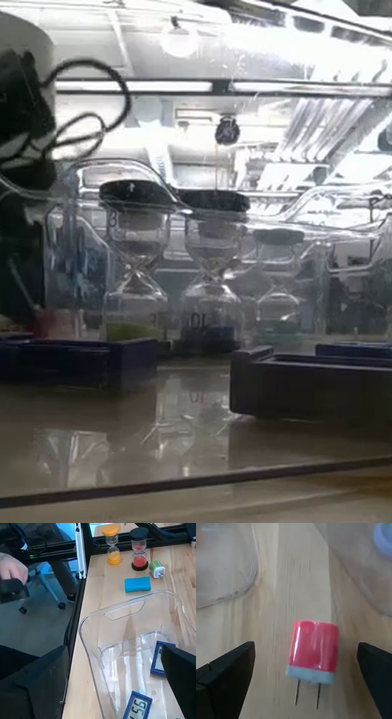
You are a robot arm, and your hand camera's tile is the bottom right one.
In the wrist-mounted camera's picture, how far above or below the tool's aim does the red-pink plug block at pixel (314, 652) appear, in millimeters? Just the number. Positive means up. +3
